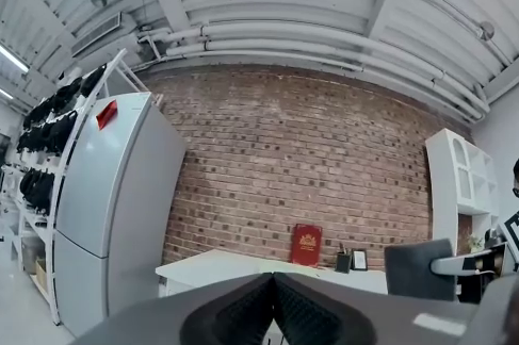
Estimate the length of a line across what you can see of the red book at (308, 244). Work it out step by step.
Real size ≈ 19.8 cm
Edge pixels: (291, 243), (321, 246)
Apparent size = √((321 − 291)² + (246 − 243)²) = 30 px
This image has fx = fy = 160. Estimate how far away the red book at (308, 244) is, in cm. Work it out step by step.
Distance from the camera = focal length × real size / apparent size = 160 × 19.8 / 30 = 105.6 cm
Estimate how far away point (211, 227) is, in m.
1.106
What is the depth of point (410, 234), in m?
1.092
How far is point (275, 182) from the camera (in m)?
1.175
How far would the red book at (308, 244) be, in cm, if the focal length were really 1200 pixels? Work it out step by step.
Distance from the camera = focal length × real size / apparent size = 1200 × 19.8 / 30 = 792.0 cm
